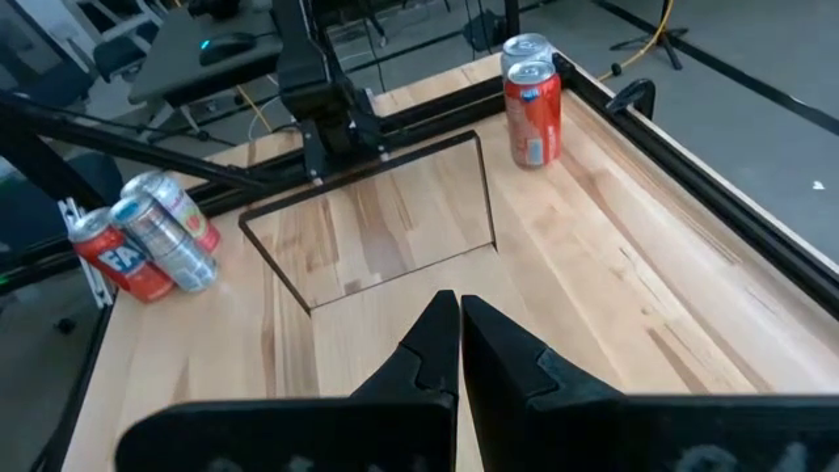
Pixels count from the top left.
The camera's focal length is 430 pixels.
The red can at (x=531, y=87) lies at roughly 48.1 centimeters from the camera.
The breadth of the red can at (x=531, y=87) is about 6.4 centimeters.
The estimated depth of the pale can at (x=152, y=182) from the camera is 52.2 centimeters.
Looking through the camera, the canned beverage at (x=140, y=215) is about 46.5 centimeters away.
